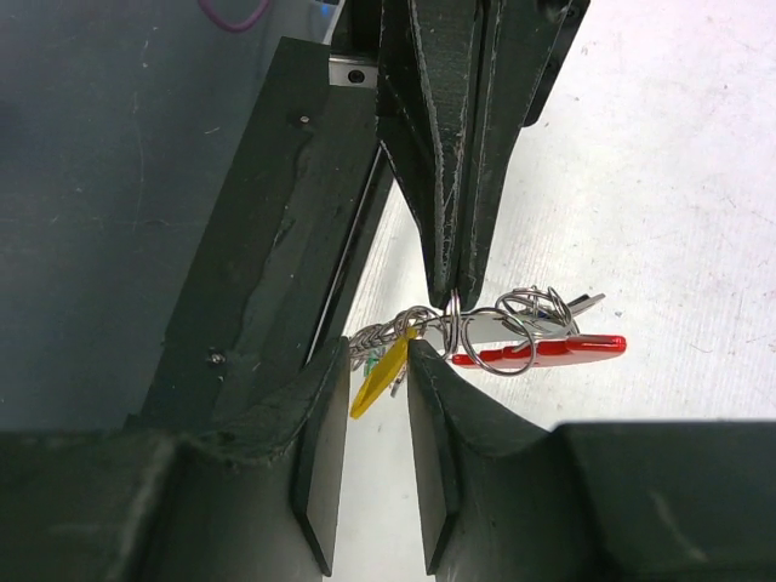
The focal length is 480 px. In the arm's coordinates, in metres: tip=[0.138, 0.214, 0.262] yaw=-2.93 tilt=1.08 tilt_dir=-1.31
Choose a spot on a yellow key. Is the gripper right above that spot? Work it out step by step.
Yellow key: at (389, 366)
Where the gripper would land: (381, 354)
Gap right in the image: about 0.002 m
Gap up in the image: about -0.004 m
Image right, in the arm's axes = (cos(yaw), sin(yaw)) = (cos(-2.93), sin(-2.93)) = (-0.978, -0.210)
Image up, in the arm's axes = (-sin(yaw), cos(yaw)) = (0.210, -0.978)
Move = gap right * image right + gap up * image up = 0.002 * (-0.978, -0.210) + (-0.004) * (0.210, -0.978) = (-0.003, 0.003) m
New position = tip + move = (0.138, 0.214) + (-0.003, 0.003) = (0.135, 0.217) m
Length of the move = sqrt((-0.003)^2 + 0.003^2) = 0.004 m
Lined up (within 0.02 m)? 0.004 < 0.02, so yes
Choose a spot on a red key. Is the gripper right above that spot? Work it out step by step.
Red key: at (577, 348)
Where the gripper would land: (381, 354)
Gap right in the image: about 0.067 m
Gap up in the image: about 0.002 m
Image right, in the arm's axes = (cos(yaw), sin(yaw)) = (cos(-2.93), sin(-2.93)) = (-0.978, -0.210)
Image up, in the arm's axes = (-sin(yaw), cos(yaw)) = (0.210, -0.978)
Move = gap right * image right + gap up * image up = 0.067 * (-0.978, -0.210) + 0.002 * (0.210, -0.978) = (-0.065, -0.016) m
New position = tip + move = (0.138, 0.214) + (-0.065, -0.016) = (0.073, 0.198) m
Length of the move = sqrt((-0.065)^2 + (-0.016)^2) = 0.067 m
Lined up (within 0.02 m)? 0.067 >= 0.02, so no
